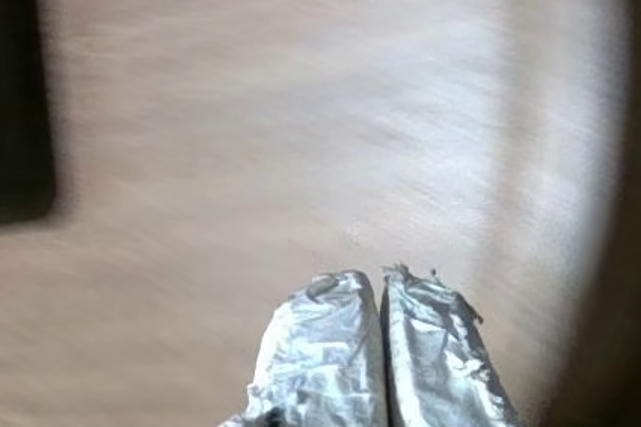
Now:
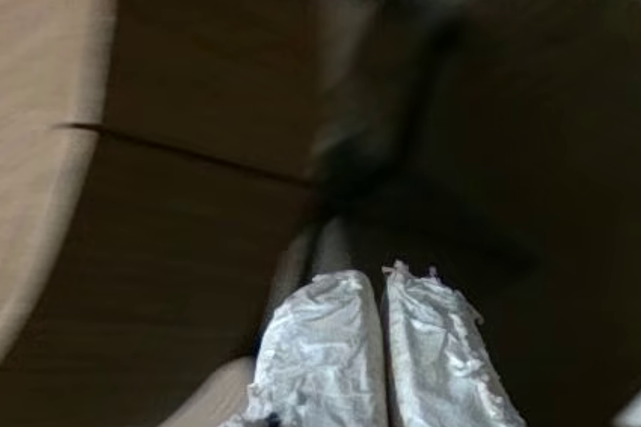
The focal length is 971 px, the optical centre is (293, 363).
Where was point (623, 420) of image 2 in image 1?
out of view
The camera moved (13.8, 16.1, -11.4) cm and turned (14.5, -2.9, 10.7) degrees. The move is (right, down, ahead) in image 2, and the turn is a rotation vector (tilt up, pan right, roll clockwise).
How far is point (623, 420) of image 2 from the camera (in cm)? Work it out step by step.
In image 1: out of view, so can't triangulate
Depth by eye ≈ 83.8 cm
